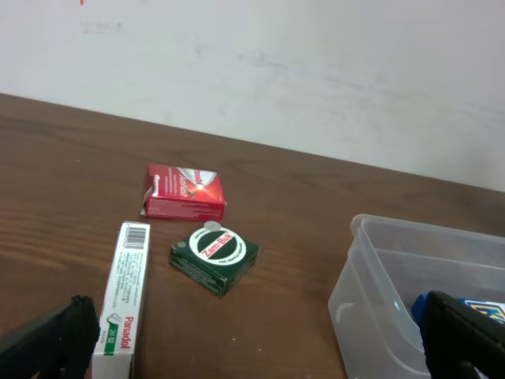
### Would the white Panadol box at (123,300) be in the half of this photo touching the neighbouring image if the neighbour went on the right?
no

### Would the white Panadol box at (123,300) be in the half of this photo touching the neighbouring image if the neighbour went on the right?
no

